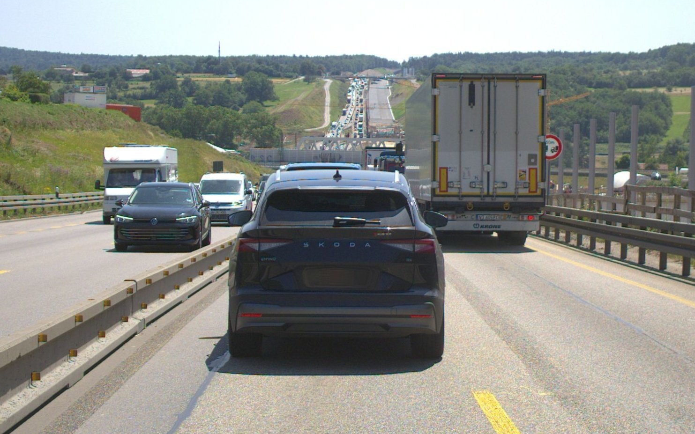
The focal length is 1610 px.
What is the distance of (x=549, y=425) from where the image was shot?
10.1m

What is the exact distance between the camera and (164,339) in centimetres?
1520

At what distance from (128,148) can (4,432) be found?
50.2 meters

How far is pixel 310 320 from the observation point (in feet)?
40.7

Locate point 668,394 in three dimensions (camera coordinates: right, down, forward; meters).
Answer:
(2.34, 1.28, 11.67)

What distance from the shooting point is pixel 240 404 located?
10.9m

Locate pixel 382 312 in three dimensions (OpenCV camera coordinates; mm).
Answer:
(265, 726, 12327)

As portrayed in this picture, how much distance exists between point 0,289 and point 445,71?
658 inches

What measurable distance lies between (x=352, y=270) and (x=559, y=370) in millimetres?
2012

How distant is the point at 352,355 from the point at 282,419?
8.93 ft

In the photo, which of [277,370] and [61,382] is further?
[277,370]

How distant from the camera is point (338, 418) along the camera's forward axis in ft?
33.8

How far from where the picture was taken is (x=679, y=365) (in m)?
13.6

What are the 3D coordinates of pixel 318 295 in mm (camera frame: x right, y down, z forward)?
(-225, 604, 12519)

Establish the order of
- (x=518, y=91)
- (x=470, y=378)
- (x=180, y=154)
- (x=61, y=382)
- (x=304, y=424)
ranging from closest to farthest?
(x=304, y=424) < (x=61, y=382) < (x=470, y=378) < (x=518, y=91) < (x=180, y=154)

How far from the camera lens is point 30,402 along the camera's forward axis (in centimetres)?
996

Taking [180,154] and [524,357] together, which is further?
[180,154]

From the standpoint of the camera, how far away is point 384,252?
12515 mm

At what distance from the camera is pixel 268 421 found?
10237 millimetres

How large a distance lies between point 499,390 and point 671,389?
1330mm

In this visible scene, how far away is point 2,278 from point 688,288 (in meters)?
10.2

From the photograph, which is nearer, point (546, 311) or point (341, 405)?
point (341, 405)

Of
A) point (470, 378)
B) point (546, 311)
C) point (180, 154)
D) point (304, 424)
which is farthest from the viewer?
point (180, 154)
